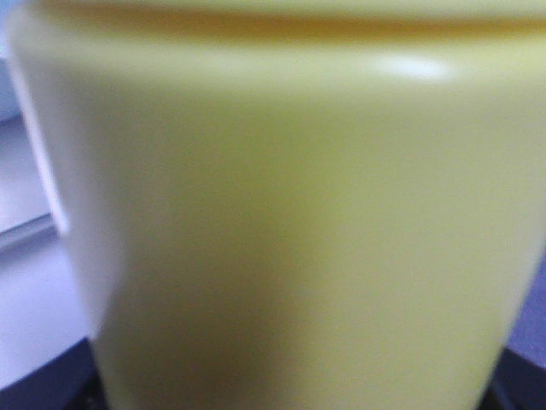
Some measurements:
Operator: How long would a straight line from the surface at 304,108 to the surface at 266,125 be? Round it. Say it as you would aloud.
Robot: one centimetre
Operator: How long would a straight line from the surface at 218,336 to the surface at 169,191 be? Round it. Say it as you would aloud.
Robot: three centimetres
Operator: How long would a straight line from the surface at 313,125 to the surface at 531,131 be? Round it. Say it as you would aloud.
Robot: eight centimetres
Operator: Which has the larger distance to the camera, the surface at 313,125 or the surface at 405,386?
Robot: the surface at 313,125
Operator: distance from camera to the surface at 169,191? Round it. Say it as you would aloud.
Robot: eight centimetres
Operator: Need depth of the surface at 304,108 from the camera. Round it. Say it as you would aloud.
Robot: nine centimetres
Operator: How far is the surface at 218,336 from where the picture was taken? Round it. Say it as you would aloud.
Robot: seven centimetres
Operator: the surface at 266,125 further than 5.8 centimetres from cam
Yes or no?
Robot: yes
